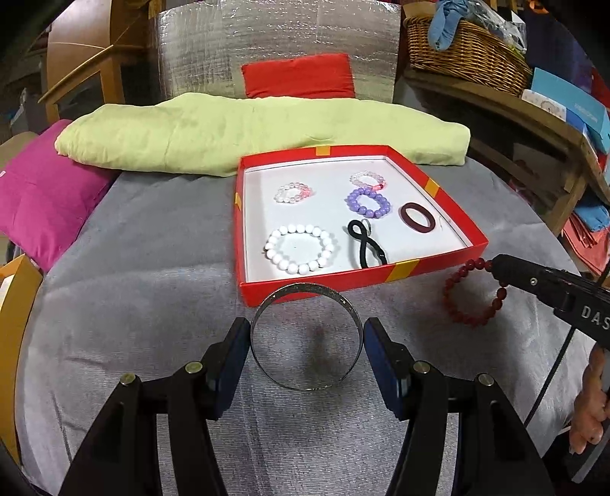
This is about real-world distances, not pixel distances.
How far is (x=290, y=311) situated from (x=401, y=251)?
5.14 inches

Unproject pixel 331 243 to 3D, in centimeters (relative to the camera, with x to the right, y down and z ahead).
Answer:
(2.7, -1.8, 22.9)

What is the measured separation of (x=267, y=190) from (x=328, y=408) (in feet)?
0.899

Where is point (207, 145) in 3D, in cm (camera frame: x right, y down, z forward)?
(-15.6, -18.7, 32.0)

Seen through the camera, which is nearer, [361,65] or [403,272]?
[403,272]

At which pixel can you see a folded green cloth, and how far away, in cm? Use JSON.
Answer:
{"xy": [248, 134], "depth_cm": 34.4}

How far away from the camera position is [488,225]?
0.282 m

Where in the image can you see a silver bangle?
(305, 298)

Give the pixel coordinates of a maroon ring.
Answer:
(416, 218)

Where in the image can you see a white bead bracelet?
(301, 248)

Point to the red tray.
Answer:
(332,281)

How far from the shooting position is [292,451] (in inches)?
4.47

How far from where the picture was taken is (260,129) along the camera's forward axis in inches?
13.83

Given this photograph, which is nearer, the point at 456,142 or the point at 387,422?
the point at 387,422

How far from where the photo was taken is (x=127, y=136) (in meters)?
0.268

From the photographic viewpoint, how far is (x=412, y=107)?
0.846m

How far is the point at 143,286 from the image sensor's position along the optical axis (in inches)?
7.98

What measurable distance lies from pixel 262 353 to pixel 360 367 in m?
0.072

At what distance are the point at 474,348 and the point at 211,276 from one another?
254mm

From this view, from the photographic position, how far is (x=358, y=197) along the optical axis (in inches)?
11.64

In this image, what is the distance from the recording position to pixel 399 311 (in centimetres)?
18.3

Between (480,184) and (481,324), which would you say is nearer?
(481,324)

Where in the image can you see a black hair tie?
[366, 244]
